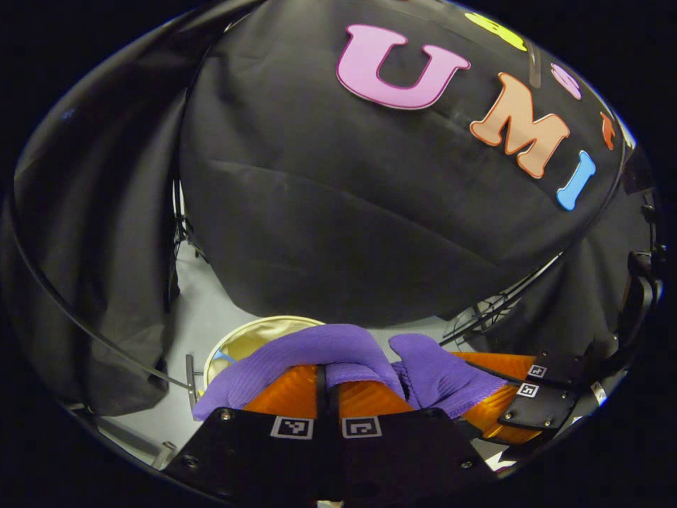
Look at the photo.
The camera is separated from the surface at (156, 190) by 420 millimeters.
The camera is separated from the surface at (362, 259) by 706 millimeters.
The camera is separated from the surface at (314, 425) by 60 millimeters.
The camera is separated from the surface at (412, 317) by 913 millimeters.
